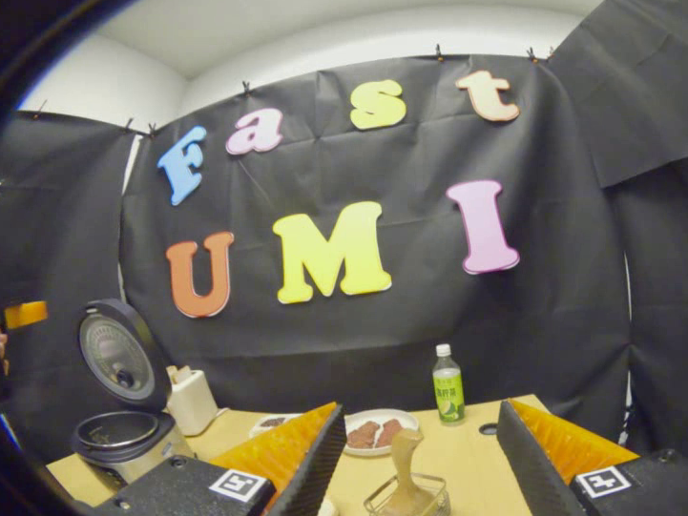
### Which one is less deep in the scene, the spot at pixel (275,289) or the spot at pixel (489,505)? Use a full sentence.
Of the two, the spot at pixel (275,289) and the spot at pixel (489,505), the one nearest the camera is the spot at pixel (489,505).

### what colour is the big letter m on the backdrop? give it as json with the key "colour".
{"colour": "yellow"}

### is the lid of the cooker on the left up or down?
the cooker's lid is up, so it's open.

### How far is the green bottle at (449,396) located from the spot at pixel (323,414)? Use a full sentence.
The direct distance between the green bottle at (449,396) and the spot at pixel (323,414) works out to 0.544 m.

### camera to the spot at pixel (322,251) distance pls
Use a full sentence.
The depth of the spot at pixel (322,251) is 0.955 m.

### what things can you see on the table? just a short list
cooker, bottle, plate of food, wire basket, white holder

### Which lies at a shorter distance from the camera: the green bottle at (449,396) or the white container at (190,402)? Use a full sentence.
Between the green bottle at (449,396) and the white container at (190,402), the lens is nearest to the green bottle.

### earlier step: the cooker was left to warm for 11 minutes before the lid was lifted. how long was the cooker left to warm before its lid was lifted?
it was left to warm for 11 minutes.

